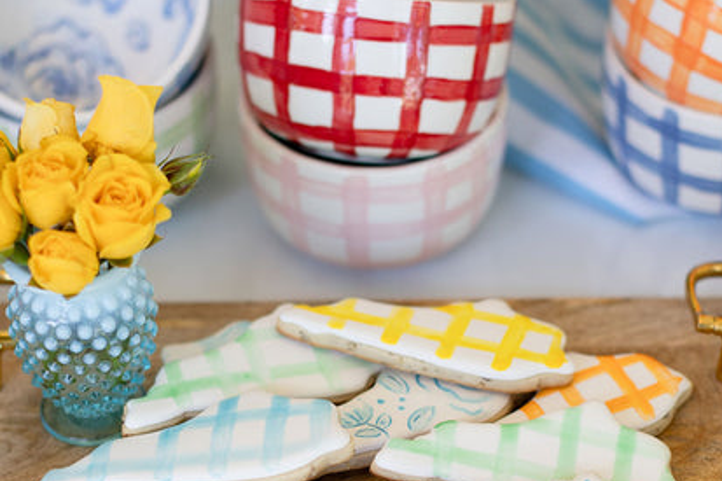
From where the picture was taken, the blue hobnail vase is about twenty-five inches away.
